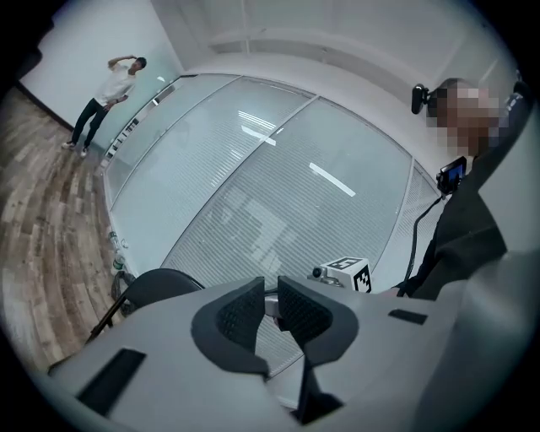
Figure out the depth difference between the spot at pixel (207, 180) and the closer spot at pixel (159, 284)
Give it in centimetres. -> 51.9 cm
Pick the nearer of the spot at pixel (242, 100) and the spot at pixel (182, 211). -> the spot at pixel (182, 211)
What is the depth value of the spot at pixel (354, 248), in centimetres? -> 68.0 cm
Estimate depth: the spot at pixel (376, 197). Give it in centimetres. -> 74.1 cm
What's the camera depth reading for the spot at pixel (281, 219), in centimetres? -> 74.9 cm
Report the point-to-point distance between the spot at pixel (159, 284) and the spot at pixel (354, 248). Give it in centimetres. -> 95.5 cm
